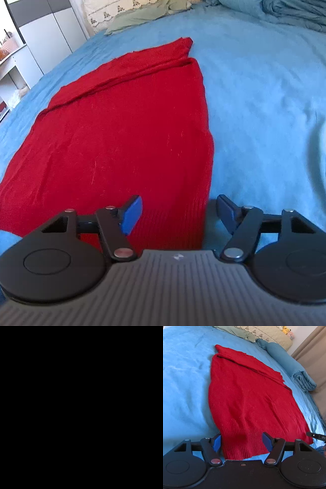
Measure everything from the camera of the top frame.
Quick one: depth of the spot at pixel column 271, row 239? Approximately 11.1cm
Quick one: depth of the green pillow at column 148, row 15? Approximately 103.9cm
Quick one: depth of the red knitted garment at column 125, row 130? Approximately 25.9cm
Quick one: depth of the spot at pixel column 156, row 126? Approximately 24.3cm
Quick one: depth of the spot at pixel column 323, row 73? Approximately 22.0cm
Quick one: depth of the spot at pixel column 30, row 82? Approximately 106.2cm
